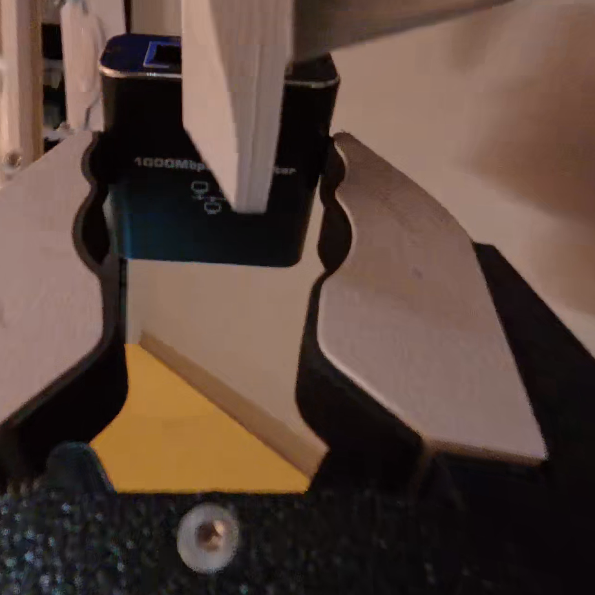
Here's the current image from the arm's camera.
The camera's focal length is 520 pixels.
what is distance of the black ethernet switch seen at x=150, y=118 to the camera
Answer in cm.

Depth: 10.6 cm.

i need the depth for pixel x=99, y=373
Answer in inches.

It's about 2.8 in away.

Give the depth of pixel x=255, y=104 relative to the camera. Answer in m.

It's 0.083 m away.

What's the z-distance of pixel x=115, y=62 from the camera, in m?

About 0.100 m.

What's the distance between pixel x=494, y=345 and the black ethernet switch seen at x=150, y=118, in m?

Best guess: 0.079 m.

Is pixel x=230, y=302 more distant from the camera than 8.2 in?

yes

